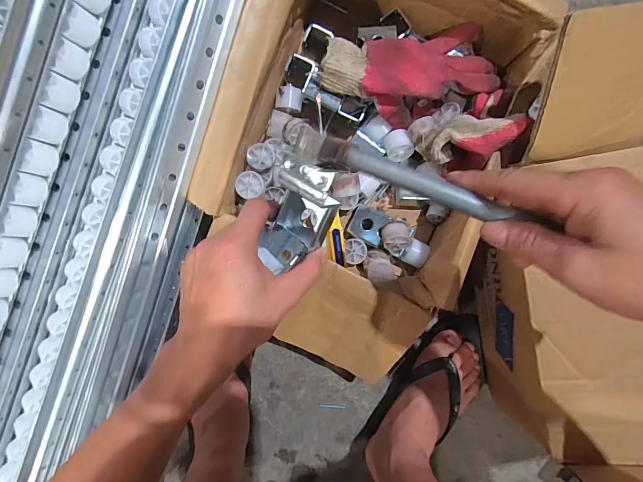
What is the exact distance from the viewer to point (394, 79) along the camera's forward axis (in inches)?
15.81

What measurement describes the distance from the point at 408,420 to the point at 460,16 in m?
0.504

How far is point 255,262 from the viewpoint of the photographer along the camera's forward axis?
26.2 cm

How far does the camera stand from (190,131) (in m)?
0.404

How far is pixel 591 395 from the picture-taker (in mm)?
354

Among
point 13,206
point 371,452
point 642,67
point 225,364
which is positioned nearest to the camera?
point 225,364

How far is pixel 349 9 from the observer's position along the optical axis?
1.561ft

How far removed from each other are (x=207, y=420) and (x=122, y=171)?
327 mm

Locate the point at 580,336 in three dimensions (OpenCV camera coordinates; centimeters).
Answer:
(26.3, 9.7, 35.9)

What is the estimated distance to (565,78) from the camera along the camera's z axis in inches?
12.42

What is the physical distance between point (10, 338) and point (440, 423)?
54.1cm

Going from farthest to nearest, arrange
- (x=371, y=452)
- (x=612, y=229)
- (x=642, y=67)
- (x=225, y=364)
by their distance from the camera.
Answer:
(x=371, y=452), (x=642, y=67), (x=225, y=364), (x=612, y=229)

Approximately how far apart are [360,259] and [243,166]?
0.640 ft

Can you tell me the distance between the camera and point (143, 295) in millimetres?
428

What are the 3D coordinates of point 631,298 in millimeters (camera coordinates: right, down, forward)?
(151, 28, 172)

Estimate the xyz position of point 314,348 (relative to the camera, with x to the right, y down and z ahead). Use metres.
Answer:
(-0.009, 0.136, 0.449)

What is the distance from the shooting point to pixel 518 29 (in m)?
0.401

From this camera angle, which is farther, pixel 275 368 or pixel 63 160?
pixel 275 368

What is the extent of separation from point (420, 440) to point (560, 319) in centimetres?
22.2

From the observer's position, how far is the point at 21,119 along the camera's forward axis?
351mm

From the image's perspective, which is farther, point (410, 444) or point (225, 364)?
point (410, 444)

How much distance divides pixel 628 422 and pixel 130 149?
1.975 ft

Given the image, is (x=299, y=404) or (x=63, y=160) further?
(x=299, y=404)
